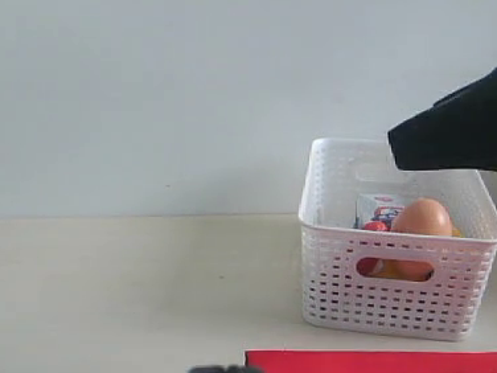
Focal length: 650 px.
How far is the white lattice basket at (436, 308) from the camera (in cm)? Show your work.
True size ≈ 13.4 cm
Opposite edges: (302, 227), (494, 253)
Apparent size = √((494 − 302)² + (253 − 227)²) = 194 px
Depth = focal length × true size / apparent size = 650 × 13.4 / 194 = 44.9 cm
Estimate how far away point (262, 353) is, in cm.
47.3
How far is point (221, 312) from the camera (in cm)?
52.9
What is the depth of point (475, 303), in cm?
47.6
